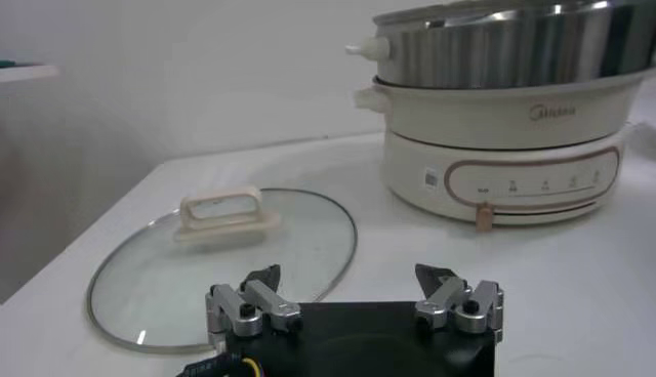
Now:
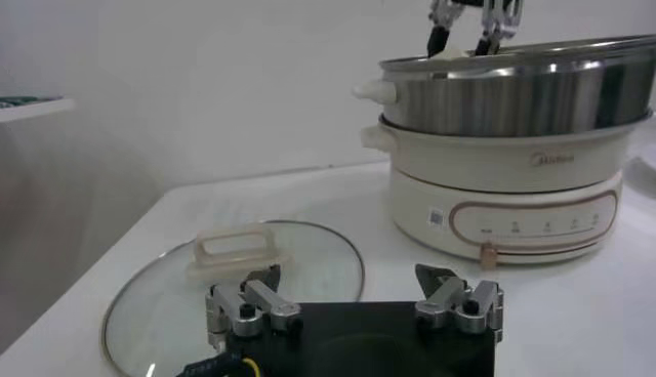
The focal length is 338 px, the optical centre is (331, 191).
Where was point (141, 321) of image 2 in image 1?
[128, 285]
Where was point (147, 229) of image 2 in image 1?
[137, 200]
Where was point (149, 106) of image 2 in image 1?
[136, 74]
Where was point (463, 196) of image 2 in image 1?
[459, 154]
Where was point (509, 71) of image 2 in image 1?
[510, 14]
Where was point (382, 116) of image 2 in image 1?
[376, 77]
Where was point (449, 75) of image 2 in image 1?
[446, 23]
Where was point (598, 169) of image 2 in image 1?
[601, 123]
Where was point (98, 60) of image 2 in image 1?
[81, 25]
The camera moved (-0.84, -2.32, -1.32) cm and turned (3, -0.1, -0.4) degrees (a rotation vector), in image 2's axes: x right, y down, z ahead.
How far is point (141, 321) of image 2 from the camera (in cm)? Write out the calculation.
Match in image 1: (128, 285)
Lens distortion: small
With the camera's turn undone = (128, 285) rotated by (-3, 0.1, 0.4) degrees = (125, 303)
Parallax in y = 303 − 321 = -18 px
Pixels from centre = 303 − 191 = 112 px
Depth = (focal length × move down − pixels from centre × move ahead) / parallax = (338 × (-2.32) − 112 × (-1.32)) / (-18) = (-784.16 − (-147.84)) / (-18) = -636.32 / (-18) = 35.4 cm
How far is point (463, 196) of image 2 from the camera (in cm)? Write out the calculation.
Match in image 1: (459, 154)
Lens distortion: small
With the camera's turn undone = (459, 154) rotated by (-3, 0.1, 0.4) degrees = (459, 173)
Parallax in y = 173 − 196 = -23 px
Pixels from centre = 173 − 191 = -18 px
Depth = (focal length × move down − pixels from centre × move ahead) / parallax = (338 × (-2.32) − (-18) × (-1.32)) / (-23) = (-784.16 − 23.76) / (-23) = -807.92 / (-23) = 35.1 cm
